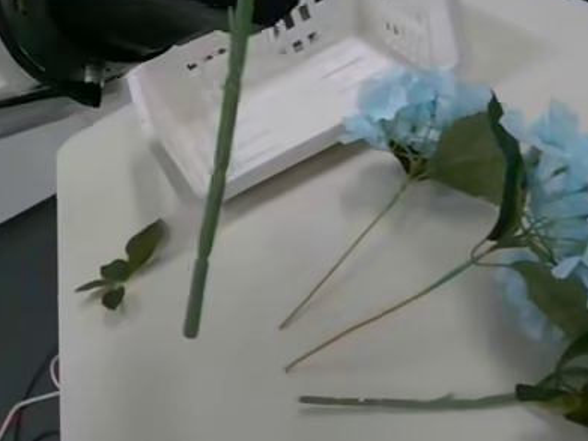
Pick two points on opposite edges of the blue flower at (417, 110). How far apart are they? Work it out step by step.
Physical size ≈ 7.4 cm
Opposite edges: (411, 147), (424, 71)
Apparent size = sqrt((424 - 411)^2 + (147 - 71)^2) = 77 px
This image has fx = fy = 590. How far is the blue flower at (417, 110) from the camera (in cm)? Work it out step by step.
Distance = focal length * physical size / apparent size = 590 * 7.4 / 77 = 56.7 cm
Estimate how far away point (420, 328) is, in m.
0.475
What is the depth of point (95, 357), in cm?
61.1
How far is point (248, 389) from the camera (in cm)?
50.3
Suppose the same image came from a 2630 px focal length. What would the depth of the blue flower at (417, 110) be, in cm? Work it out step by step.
Distance = focal length * physical size / apparent size = 2630 * 7.4 / 77 = 252.8 cm
